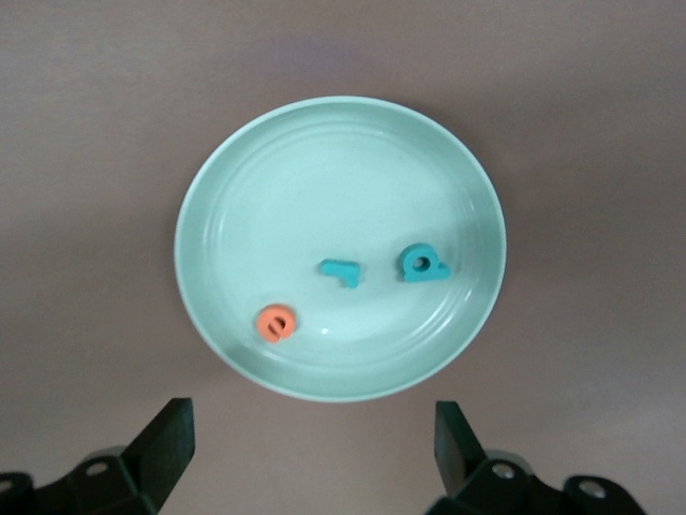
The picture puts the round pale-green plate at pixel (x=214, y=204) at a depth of 24.5 cm.
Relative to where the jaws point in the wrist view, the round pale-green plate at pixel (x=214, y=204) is 8.2 cm up.
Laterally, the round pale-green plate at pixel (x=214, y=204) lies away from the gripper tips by 6.5 cm to the left.
